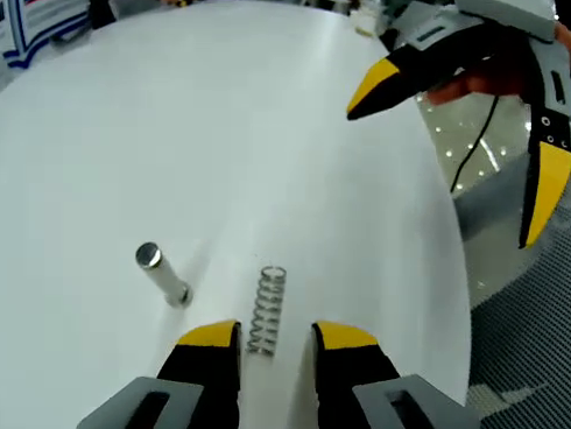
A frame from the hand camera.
- The pin @ 164,275 — depth?
[A] 29.0 cm
[B] 50.0 cm
[C] 16.8 cm
[D] 9.7 cm
- D
- Need the farther of the surface at 344,133 and the spring @ 268,308 from the camera.
[A] the spring @ 268,308
[B] the surface at 344,133
- B
- Estimate depth: the surface at 356,206.
[A] 9.6 cm
[B] 4.7 cm
[C] 19.7 cm
[D] 2.3 cm
- C
